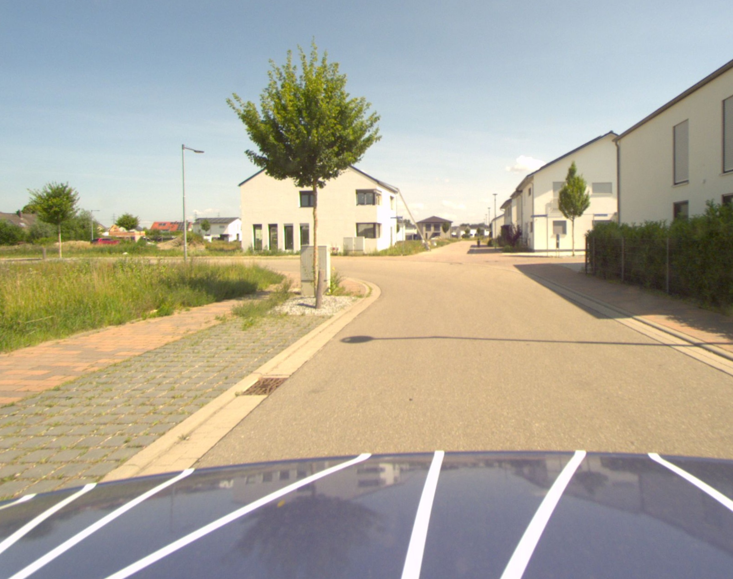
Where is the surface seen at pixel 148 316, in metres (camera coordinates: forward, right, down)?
(9.35, -4.20, 0.45)

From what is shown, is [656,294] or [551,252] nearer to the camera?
[656,294]

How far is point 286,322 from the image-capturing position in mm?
9013

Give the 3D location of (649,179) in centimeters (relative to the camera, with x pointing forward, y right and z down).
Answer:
(1451, 1125, -432)

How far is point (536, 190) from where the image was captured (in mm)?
30213

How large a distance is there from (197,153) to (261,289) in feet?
44.0

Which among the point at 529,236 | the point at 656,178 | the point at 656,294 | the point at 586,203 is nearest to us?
the point at 656,294

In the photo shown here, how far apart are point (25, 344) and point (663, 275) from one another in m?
12.0

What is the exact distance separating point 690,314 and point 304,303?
8448mm

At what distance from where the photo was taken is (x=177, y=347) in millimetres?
7321

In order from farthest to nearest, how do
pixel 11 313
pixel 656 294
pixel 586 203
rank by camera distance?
pixel 586 203, pixel 656 294, pixel 11 313

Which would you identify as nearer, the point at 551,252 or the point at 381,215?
the point at 551,252

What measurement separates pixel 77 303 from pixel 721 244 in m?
11.7

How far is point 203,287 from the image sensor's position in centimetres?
1249

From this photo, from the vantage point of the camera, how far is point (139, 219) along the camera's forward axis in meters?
80.1

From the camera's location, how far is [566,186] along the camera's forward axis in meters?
25.5

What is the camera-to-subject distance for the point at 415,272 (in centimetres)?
1995

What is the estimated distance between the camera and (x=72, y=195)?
34.5m

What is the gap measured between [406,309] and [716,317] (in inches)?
248

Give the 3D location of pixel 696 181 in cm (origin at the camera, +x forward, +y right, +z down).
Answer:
(1123, 1039, -334)

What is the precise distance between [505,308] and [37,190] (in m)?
35.9

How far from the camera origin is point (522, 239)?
37.7 metres

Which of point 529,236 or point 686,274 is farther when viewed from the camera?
point 529,236
